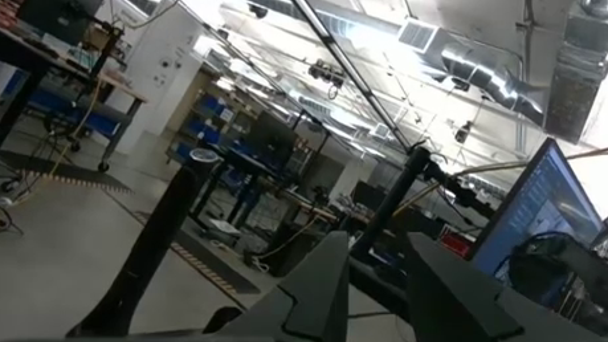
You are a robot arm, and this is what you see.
Q1. Estimate the real-world distance between point (461, 133) and point (19, 16). No need to be exact.
A1. distance from point (461, 133) to point (19, 16) is roughly 427cm

Q2. Guess how far point (266, 64) is from the lens. No need to be exact.
A2. Seen from the camera, point (266, 64) lies at a depth of 575cm.

Q3. So how far away from us is point (494, 92) in this picture? No need to be exact.
A3. The scene depth at point (494, 92) is 353cm.

Q4. Estimate how far from the lens point (19, 16) is. No need to be exact.
A4. In this image, the depth of point (19, 16) is roughly 256cm.

Q5. closer one? point (417, 259) / point (231, 113)
A5. Looking at point (417, 259) and point (231, 113), what sits nearer the lens is point (417, 259).

Q6. Less than 200cm between the lens and point (100, 55)? True or false?
A6. false

Q7. Depth to point (461, 133), please. No need to be exact.
A7. Looking through the camera, point (461, 133) is about 499cm away.

